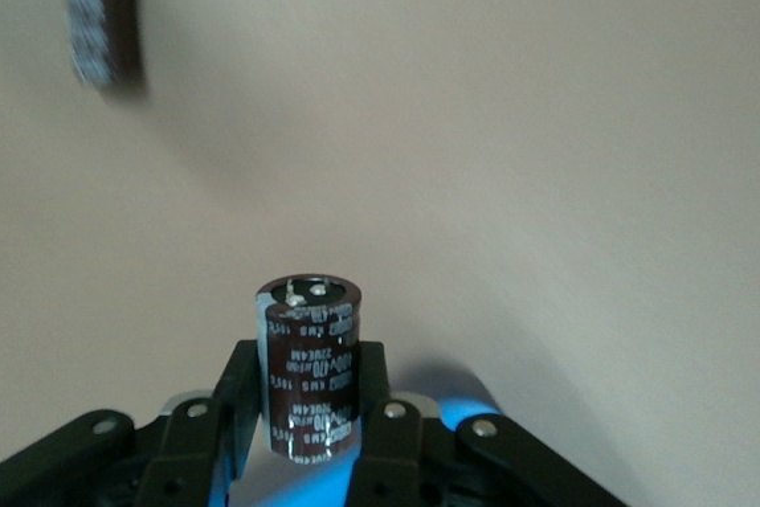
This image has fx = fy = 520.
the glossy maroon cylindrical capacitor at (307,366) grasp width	27 mm
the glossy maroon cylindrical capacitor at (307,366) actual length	52 mm
